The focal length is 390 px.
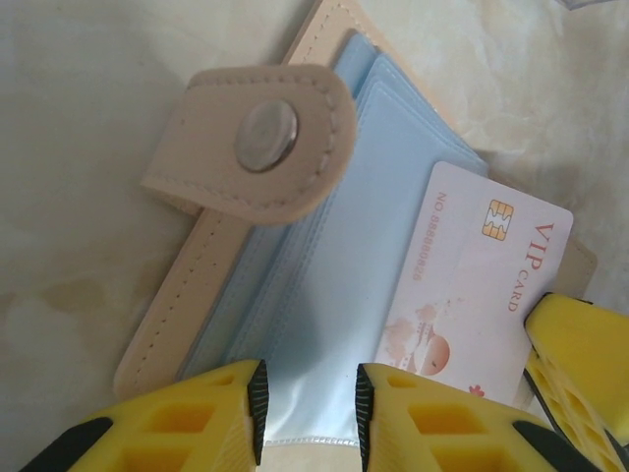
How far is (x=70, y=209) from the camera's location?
0.234ft

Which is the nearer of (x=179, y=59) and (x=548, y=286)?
(x=179, y=59)

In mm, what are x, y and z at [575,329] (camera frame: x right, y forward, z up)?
(81, 115, -27)

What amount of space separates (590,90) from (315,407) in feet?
0.62

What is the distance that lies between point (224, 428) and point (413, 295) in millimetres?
69

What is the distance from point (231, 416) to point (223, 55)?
0.233 ft

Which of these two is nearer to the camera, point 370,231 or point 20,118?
point 20,118

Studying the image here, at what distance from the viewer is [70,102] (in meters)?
0.07

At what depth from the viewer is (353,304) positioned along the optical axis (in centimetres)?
10.3

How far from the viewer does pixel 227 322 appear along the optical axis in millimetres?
89

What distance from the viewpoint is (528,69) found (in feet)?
0.48

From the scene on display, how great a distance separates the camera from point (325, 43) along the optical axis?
0.10 meters

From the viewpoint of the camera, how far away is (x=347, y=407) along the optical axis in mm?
108

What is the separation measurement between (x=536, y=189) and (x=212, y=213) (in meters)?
0.14

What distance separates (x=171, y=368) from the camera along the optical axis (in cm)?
8.8

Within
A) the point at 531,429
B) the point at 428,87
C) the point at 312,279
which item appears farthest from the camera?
the point at 428,87

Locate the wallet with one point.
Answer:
(314, 265)

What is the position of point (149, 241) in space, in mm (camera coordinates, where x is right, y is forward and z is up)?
(-33, 80, 0)

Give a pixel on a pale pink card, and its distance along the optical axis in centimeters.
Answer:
(472,279), 11.8 centimeters
